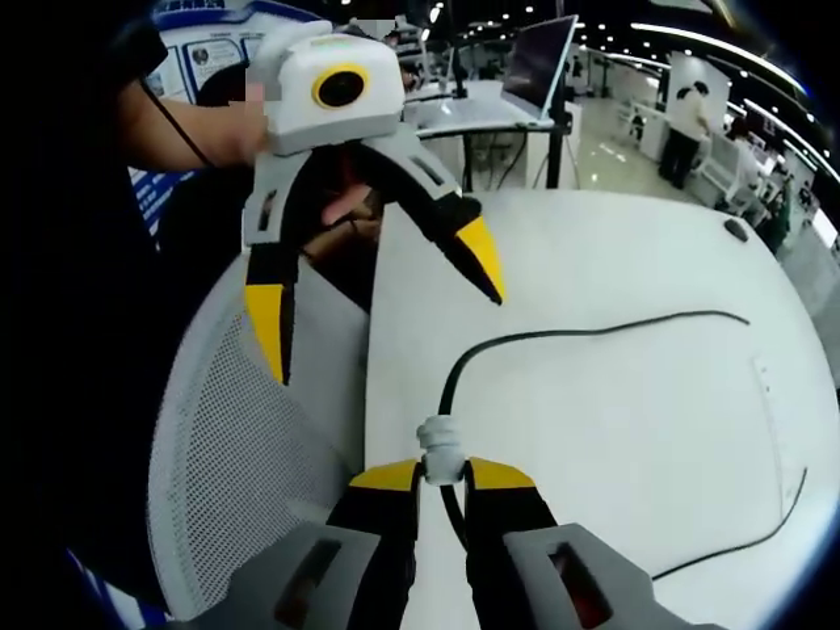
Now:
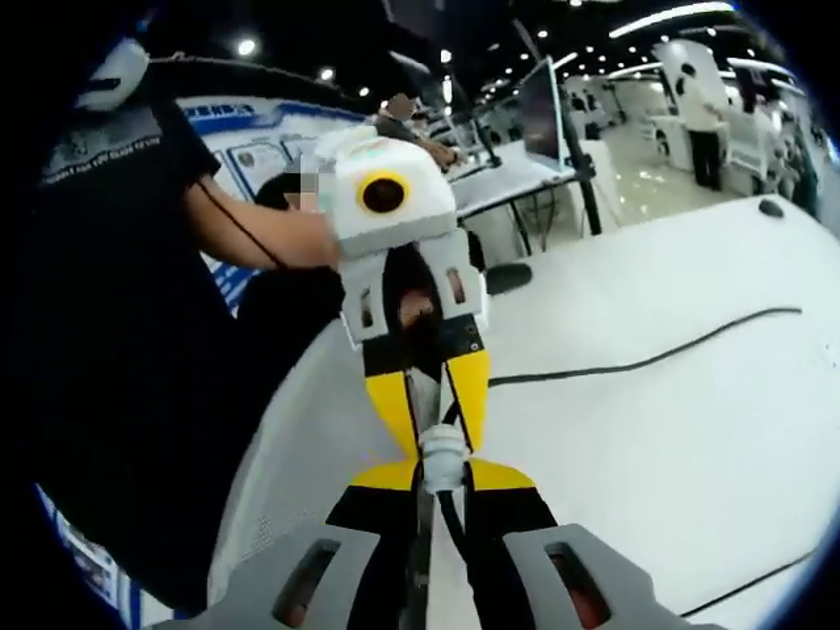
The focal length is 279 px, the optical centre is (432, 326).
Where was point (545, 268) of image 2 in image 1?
[494, 207]
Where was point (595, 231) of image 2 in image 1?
[550, 185]
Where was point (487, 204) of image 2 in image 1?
[450, 129]
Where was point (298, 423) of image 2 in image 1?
[214, 355]
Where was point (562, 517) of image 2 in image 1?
hidden
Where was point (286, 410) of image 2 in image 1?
[202, 339]
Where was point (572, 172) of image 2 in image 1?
[551, 124]
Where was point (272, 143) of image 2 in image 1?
[232, 40]
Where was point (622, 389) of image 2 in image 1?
[561, 349]
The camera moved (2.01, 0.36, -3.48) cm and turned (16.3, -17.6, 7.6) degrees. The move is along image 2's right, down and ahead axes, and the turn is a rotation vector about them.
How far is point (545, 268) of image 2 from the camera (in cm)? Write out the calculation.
Match in image 1: (494, 207)
Lens distortion: too large to triangulate
Depth ≈ 49.0 cm
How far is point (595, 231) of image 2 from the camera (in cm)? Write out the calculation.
Match in image 1: (550, 185)
Lens distortion: too large to triangulate
Depth ≈ 61.0 cm
